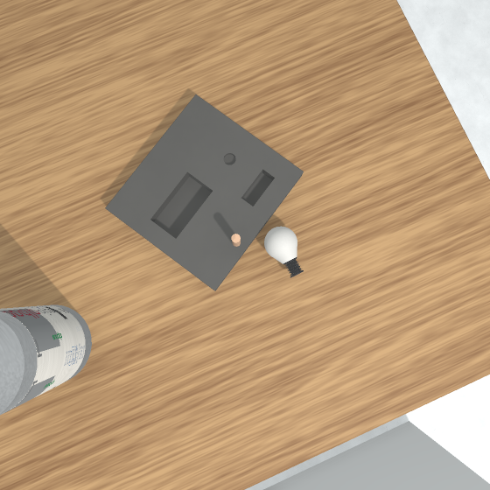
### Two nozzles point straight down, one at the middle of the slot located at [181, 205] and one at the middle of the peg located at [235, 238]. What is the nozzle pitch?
roughly 5.9 centimeters

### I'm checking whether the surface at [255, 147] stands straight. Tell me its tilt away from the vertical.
roughly 90 degrees

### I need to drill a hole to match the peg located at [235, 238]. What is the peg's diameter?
roughly 0.7 centimeters

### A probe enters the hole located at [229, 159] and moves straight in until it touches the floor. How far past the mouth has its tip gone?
roughly 0.4 centimeters

